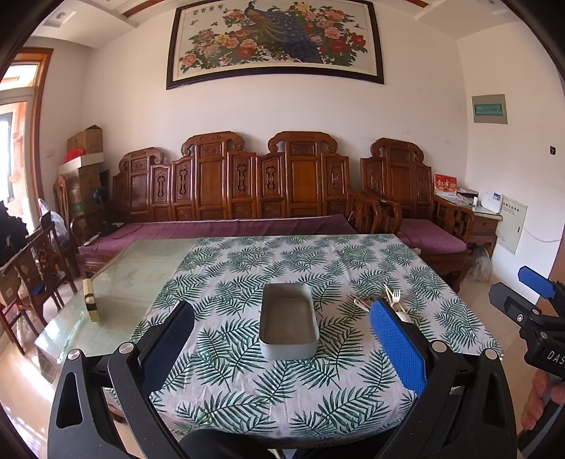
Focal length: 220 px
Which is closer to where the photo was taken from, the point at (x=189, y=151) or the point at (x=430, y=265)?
the point at (x=430, y=265)
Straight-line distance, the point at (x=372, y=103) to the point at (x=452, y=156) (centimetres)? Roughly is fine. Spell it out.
ninety-six centimetres
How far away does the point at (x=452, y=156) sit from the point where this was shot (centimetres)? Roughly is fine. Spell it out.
one hundred forty-nine centimetres
